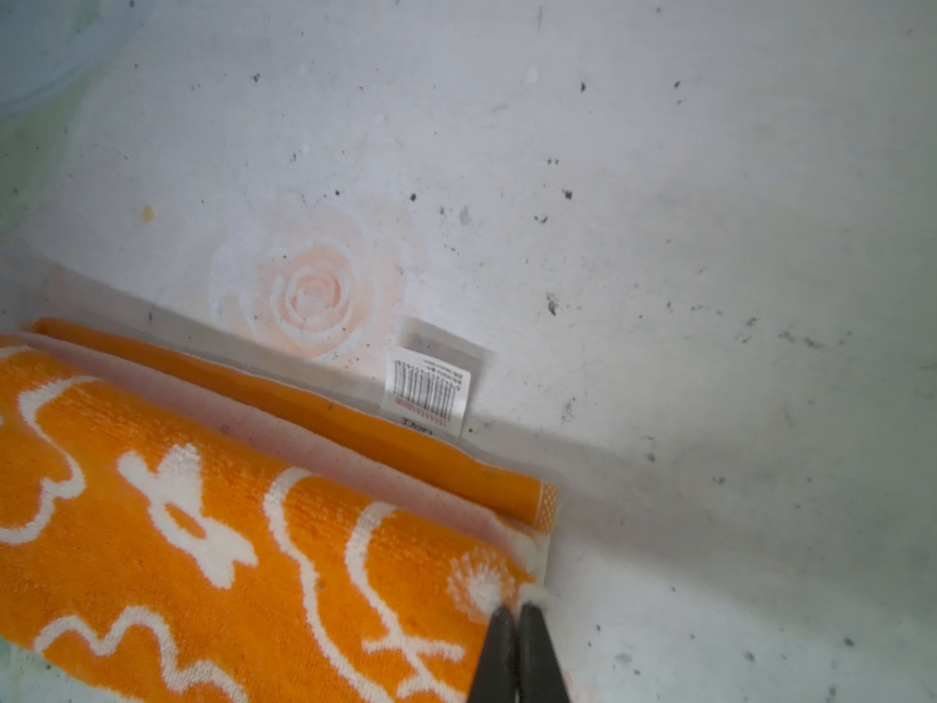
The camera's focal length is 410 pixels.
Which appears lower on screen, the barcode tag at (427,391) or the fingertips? The fingertips.
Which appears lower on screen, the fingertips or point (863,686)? Point (863,686).
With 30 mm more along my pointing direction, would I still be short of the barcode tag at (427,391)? Yes.
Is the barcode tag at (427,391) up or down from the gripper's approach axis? Up.
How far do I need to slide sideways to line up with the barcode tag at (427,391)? Left 1.1 in.
